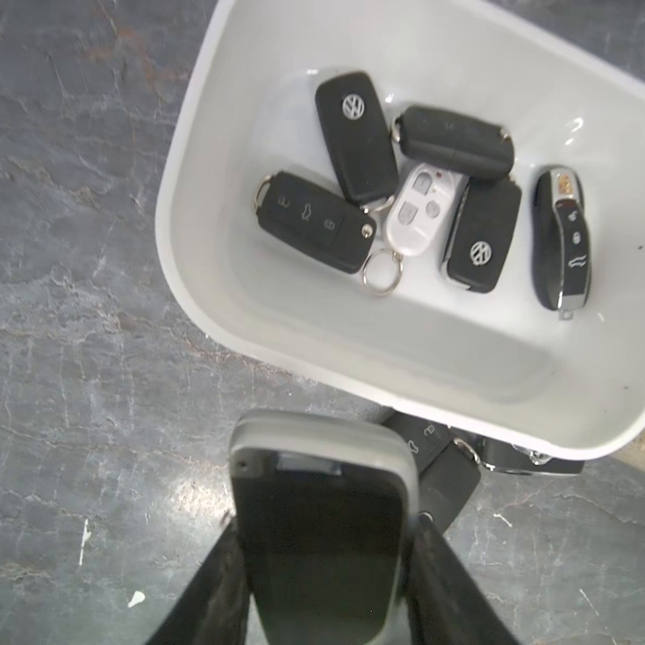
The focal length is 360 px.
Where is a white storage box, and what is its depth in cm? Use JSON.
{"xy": [476, 361], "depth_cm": 22.8}
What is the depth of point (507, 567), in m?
0.241
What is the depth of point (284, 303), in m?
0.213
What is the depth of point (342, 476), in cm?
8.4
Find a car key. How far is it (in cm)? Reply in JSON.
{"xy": [304, 216], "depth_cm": 19.4}
